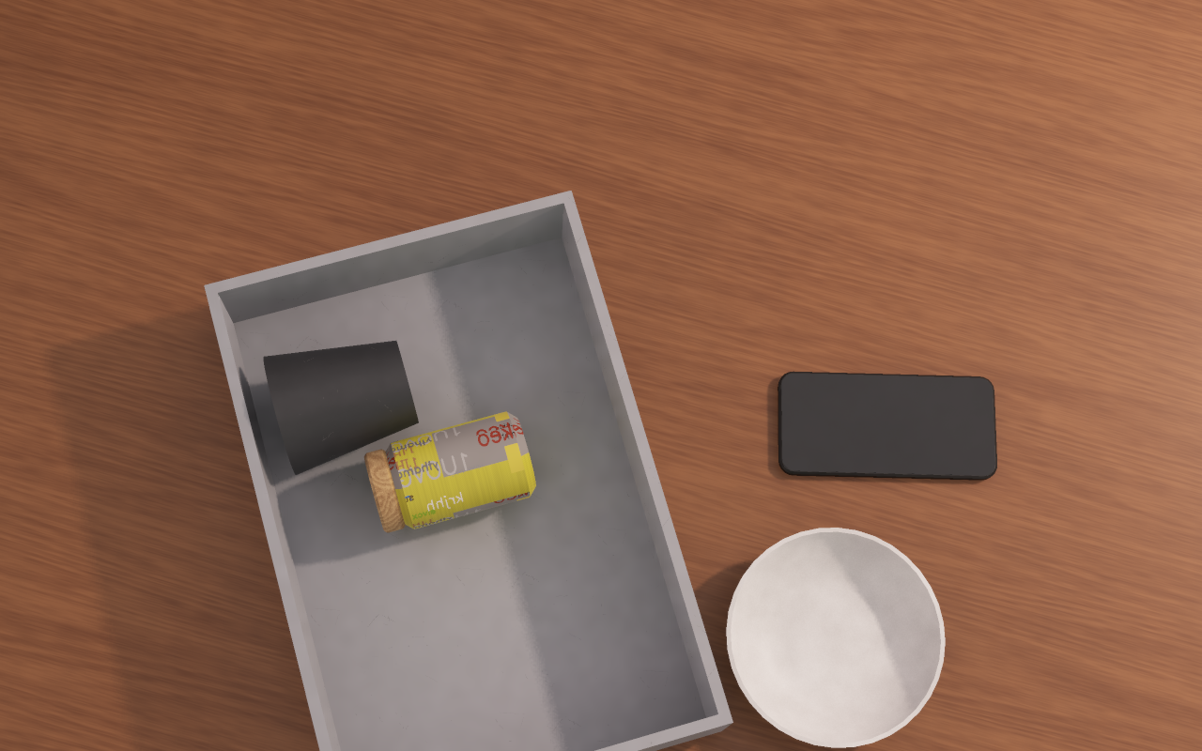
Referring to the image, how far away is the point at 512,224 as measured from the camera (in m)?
1.31

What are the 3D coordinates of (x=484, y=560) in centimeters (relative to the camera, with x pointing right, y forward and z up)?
(-8.1, 130.3, -12.9)

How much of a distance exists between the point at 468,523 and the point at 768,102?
0.39 m

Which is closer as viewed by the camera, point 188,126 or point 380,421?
point 380,421

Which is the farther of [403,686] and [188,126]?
[188,126]

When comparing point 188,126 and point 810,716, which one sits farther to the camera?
point 188,126

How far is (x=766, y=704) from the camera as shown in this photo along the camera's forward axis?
4.156 feet

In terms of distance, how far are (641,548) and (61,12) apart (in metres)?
0.59

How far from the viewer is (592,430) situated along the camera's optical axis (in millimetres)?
1330

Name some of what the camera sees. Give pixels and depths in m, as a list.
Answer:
- phone (886, 425): 1.335 m
- bowl (835, 637): 1.298 m

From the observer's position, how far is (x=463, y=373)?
1.34 m

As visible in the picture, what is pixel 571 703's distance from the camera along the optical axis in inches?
50.38

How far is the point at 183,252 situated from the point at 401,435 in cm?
21.1

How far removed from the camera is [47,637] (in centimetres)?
128.0

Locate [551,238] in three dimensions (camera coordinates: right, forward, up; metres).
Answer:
(-0.036, 1.364, 0.100)

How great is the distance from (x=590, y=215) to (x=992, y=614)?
0.41 m

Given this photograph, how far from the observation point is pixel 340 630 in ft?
4.22

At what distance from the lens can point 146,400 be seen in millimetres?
1326
